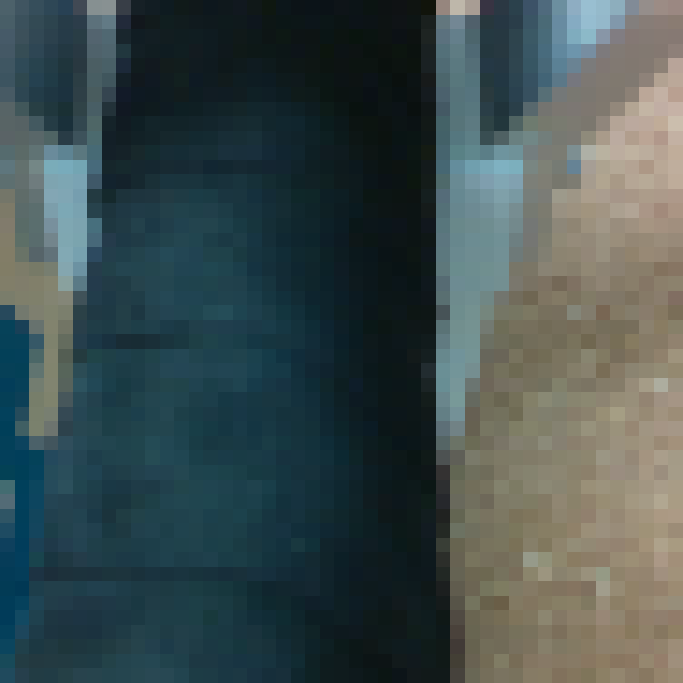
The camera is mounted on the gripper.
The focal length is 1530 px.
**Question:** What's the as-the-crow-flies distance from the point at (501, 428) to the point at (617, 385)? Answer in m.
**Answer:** Close to 0.023 m.

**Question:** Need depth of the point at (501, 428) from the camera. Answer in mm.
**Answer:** It's 283 mm away.

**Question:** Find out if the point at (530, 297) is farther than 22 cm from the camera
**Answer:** yes

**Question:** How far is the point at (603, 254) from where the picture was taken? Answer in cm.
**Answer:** About 29.3 cm.

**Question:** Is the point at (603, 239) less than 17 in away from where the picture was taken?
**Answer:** yes

